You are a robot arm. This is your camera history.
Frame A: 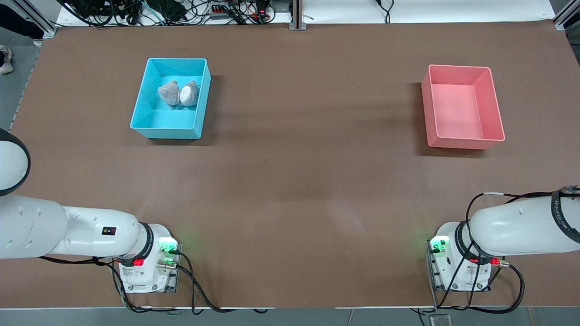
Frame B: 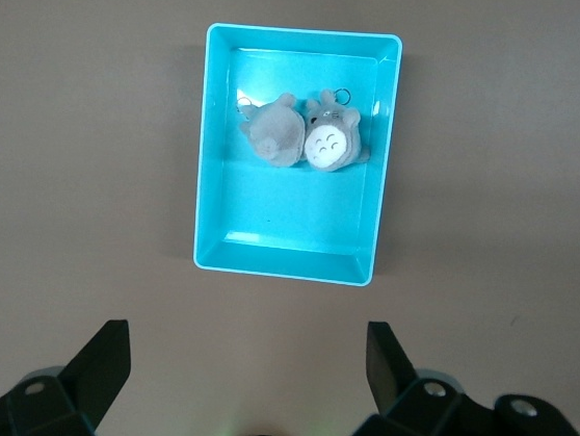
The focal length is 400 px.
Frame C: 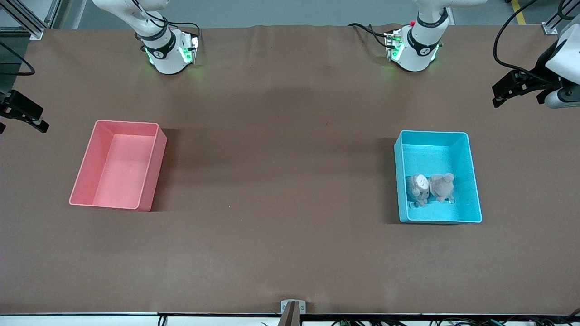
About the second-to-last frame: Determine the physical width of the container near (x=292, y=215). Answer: About 24.5 cm.
